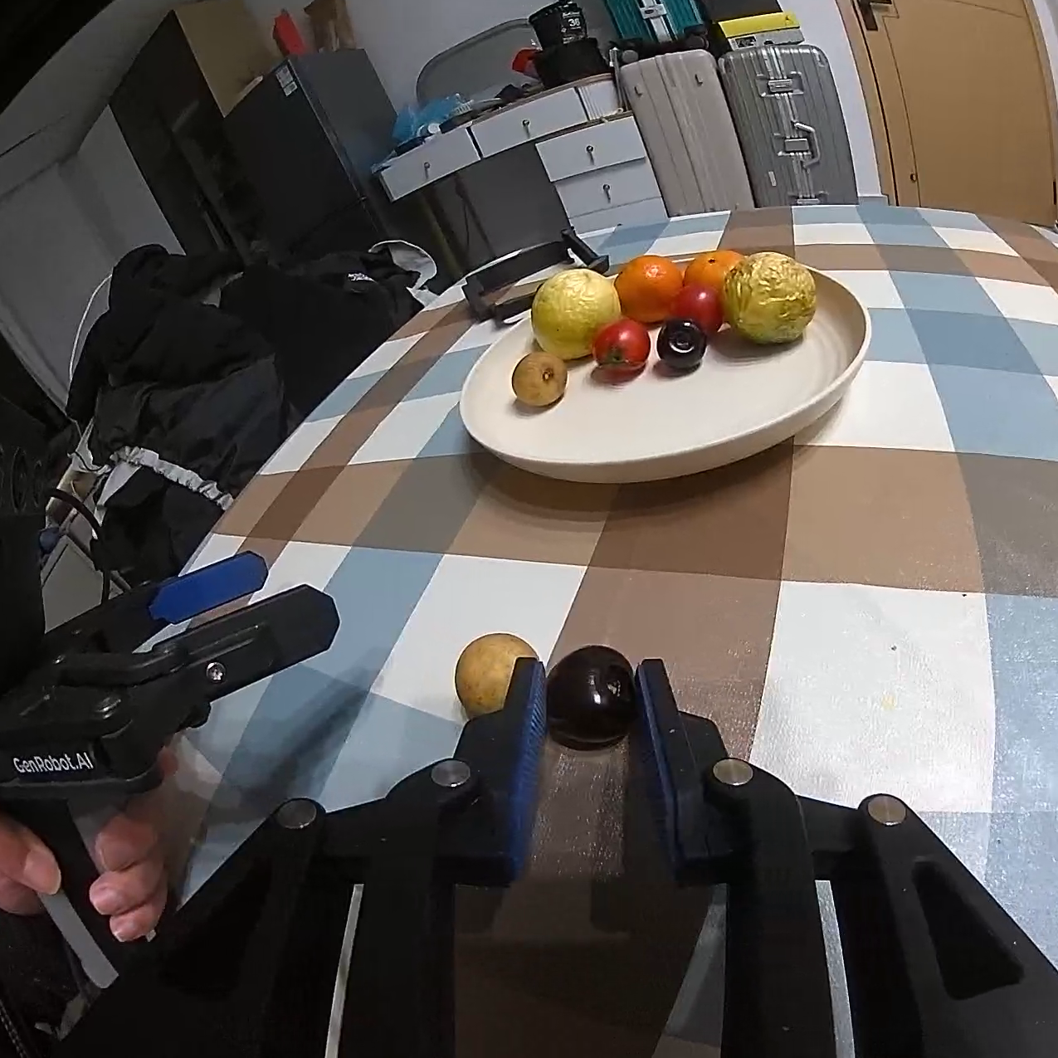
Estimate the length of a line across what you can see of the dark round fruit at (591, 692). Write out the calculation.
Physical span ≈ 2.7 cm
Opposite edges: (591, 645), (591, 748)
Apparent span = 748 - 645 = 103 px
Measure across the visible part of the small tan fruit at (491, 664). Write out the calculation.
Physical span ≈ 2.5 cm
Opposite edges: (462, 708), (512, 634)
Apparent span = sqrt((512 - 462)^2 + (708 - 634)^2) = 89 px
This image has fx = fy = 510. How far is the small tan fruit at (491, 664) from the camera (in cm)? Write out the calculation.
Distance from the camera = focal length * physical span / apparent span = 510 * 2.5 / 89 = 14.3 cm
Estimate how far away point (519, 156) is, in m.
1.647
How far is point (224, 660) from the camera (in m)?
0.097
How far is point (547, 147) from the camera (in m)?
1.277
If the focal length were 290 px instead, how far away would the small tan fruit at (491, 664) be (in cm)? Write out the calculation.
Distance from the camera = focal length * physical span / apparent span = 290 * 2.5 / 89 = 8.1 cm
